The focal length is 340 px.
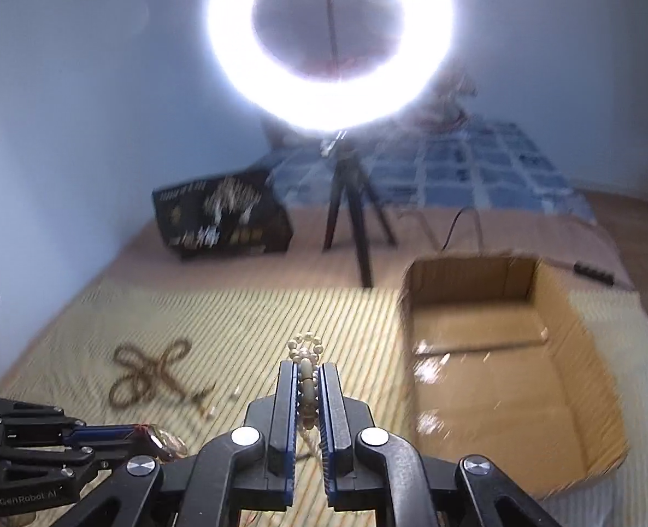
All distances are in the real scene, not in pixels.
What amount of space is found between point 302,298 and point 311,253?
11.9cm

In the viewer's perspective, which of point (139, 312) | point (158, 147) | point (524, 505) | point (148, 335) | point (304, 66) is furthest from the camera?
point (158, 147)

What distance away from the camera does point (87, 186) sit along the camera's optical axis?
0.56m

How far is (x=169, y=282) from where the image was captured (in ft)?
1.71

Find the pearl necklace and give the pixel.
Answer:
(307, 349)

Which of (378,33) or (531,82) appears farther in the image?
(531,82)

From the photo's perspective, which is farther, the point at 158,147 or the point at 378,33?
the point at 158,147

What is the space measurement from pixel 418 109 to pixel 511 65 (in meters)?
0.68

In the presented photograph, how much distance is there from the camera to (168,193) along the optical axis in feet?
1.74

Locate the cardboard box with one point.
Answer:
[594,384]

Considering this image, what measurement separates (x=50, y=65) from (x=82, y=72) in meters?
0.09

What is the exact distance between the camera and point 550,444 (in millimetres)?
202

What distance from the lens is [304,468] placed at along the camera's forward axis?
0.24 m

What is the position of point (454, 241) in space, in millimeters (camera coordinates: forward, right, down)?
(494, 203, -35)

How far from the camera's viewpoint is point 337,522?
0.20 meters

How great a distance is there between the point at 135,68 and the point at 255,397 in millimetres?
786

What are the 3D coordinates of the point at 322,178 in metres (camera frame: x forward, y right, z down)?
(0.832, -0.002, -0.215)

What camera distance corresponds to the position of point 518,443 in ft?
0.70

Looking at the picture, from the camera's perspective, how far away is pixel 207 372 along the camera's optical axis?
1.139ft
